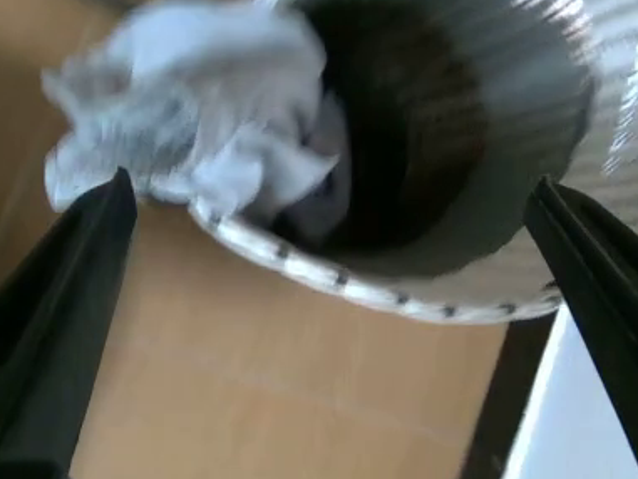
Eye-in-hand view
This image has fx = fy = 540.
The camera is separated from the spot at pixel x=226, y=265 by 0.75 m.
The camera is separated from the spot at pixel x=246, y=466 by 0.79 m.
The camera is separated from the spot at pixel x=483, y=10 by 0.63 m.
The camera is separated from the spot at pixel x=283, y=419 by 0.81 m.
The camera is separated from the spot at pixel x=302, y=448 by 0.82 m.
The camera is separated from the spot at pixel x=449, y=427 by 0.93 m.
